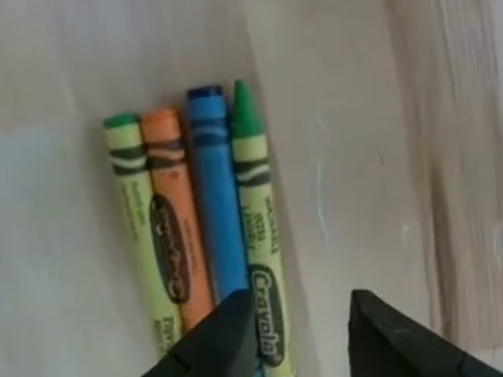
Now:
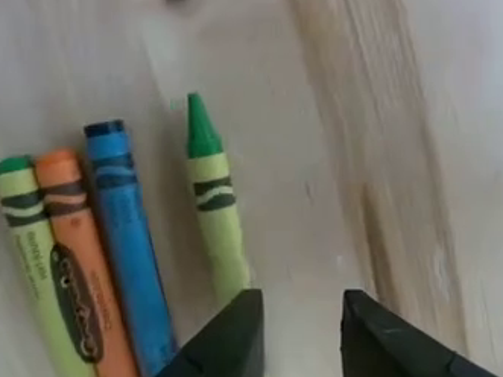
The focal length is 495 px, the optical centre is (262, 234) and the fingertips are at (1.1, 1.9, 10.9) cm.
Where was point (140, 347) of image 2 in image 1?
[220, 292]
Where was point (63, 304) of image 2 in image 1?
[157, 249]
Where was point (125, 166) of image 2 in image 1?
[221, 127]
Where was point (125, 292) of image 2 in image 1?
[210, 242]
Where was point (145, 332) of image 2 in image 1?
[225, 279]
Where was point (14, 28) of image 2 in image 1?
out of view
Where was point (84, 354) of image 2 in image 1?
[172, 295]
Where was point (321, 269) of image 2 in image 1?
[387, 234]
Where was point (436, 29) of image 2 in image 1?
out of view
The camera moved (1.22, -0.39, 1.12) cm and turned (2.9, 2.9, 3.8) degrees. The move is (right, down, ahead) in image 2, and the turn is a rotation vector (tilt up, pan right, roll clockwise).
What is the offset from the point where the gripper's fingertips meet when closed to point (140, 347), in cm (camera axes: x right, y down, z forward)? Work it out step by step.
Match in image 1: (220, 292)
Lens distortion: small
Without the rotation = (220, 292) rotated by (-2.9, -2.9, -3.8) degrees = (199, 321)
Disparity in x = 199 - 140 = 59 px
Pixels from centre = 199 - 262 = -63 px
Depth = (focal length * move right - pixels from centre * move ahead) / disparity = (495 * 1.22 - (-63) * 1.12) / 59 = (603.9 - (-70.56)) / 59 = 674.46 / 59 = 11.4 cm
Right of the camera = (x - centre x) * depth / focal length = (140 - 262) * 11.4 / 495 = -2.8 cm
Down from the camera = (y - centre y) * depth / focal length = (347 - 234) * 11.4 / 495 = 2.6 cm
From the fingertips = (right, down, depth) - fingertips = (-2.8, 2.6, 11.4) - (1.1, 1.9, 10.9) = (-3.9, 0.7, 0.5) cm
Would the fingertips close on that exact spot? maybe
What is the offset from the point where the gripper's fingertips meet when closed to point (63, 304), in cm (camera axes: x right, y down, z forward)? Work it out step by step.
Match in image 1: (157, 249)
Lens distortion: small
Without the rotation = (157, 249) rotated by (-2.9, -2.9, -3.8) degrees = (132, 282)
Disparity in x = 132 - 63 = 69 px
Pixels from centre = 132 - 262 = -130 px
Depth = (focal length * move right - pixels from centre * move ahead) / disparity = (495 * 1.22 - (-130) * 1.12) / 69 = (603.9 - (-145.6)) / 69 = 749.5 / 69 = 10.9 cm
Right of the camera = (x - centre x) * depth / focal length = (63 - 262) * 10.9 / 495 = -4.4 cm
Down from the camera = (y - centre y) * depth / focal length = (304 - 234) * 10.9 / 495 = 1.5 cm
From the fingertips = (right, down, depth) - fingertips = (-4.4, 1.5, 10.9) - (1.1, 1.9, 10.9) = (-5.5, -0.4, 0.0) cm
Would the fingertips close on that exact spot? no
